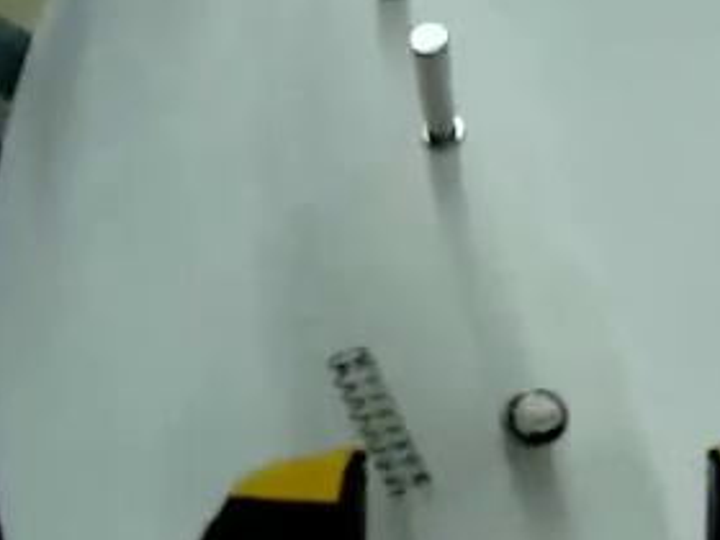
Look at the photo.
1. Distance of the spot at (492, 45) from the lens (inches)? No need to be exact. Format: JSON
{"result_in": 9}
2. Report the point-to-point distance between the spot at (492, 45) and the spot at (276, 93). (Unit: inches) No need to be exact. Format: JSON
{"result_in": 4}
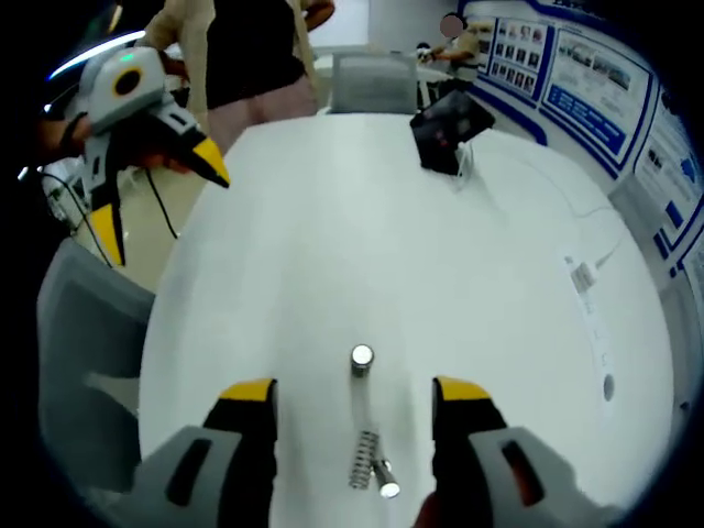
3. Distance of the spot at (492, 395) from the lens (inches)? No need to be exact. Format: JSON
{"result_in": 6}
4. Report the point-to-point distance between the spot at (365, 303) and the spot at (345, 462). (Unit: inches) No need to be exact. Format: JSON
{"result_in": 6}
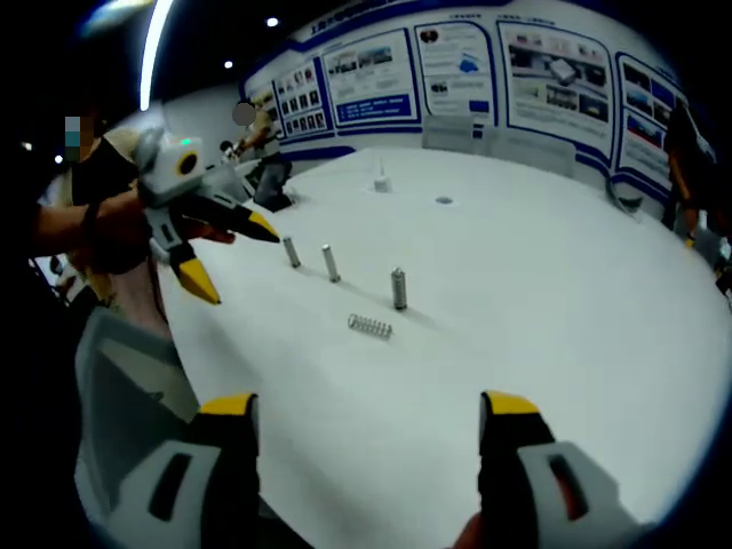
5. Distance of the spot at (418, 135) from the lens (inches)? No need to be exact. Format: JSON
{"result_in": 80}
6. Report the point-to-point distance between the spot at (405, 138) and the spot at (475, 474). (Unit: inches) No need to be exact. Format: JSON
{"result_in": 102}
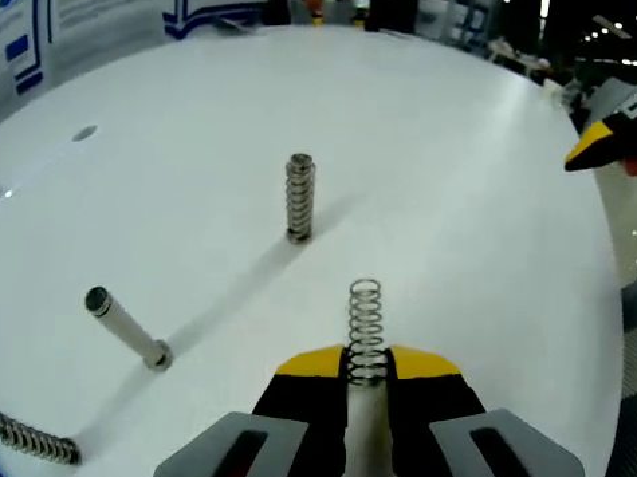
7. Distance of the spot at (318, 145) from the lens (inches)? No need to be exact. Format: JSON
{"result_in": 10}
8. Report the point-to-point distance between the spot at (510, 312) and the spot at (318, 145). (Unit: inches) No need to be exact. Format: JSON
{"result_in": 8}
